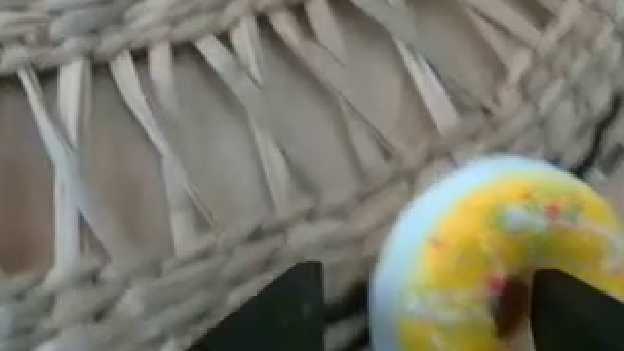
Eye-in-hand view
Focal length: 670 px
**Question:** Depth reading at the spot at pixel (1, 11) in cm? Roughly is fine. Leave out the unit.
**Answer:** 11

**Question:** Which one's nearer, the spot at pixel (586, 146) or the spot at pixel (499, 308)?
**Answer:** spot at pixel (499, 308)

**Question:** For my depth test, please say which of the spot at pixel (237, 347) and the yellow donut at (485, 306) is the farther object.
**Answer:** yellow donut at (485, 306)

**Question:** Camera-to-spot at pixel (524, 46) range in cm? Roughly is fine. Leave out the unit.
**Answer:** 13

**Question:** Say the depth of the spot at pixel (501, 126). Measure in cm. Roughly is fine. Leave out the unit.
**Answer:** 13

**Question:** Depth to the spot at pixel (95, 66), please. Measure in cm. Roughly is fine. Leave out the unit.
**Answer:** 11

